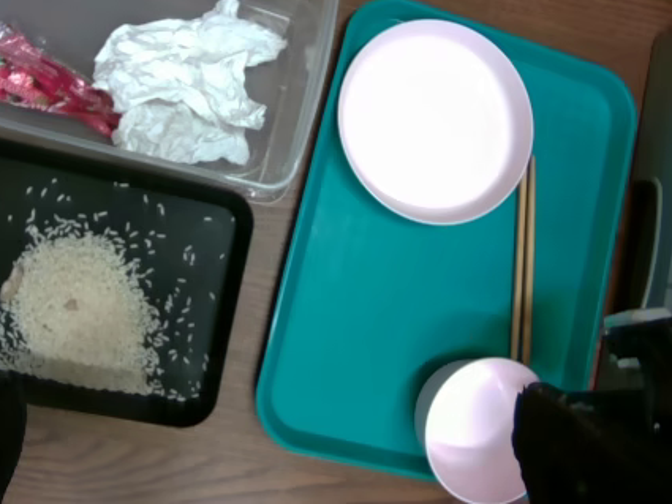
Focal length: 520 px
* **the teal tray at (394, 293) left or right of hand:** right
* **the teal tray ahead of fingertips along the tool axis (cm):** 31.8
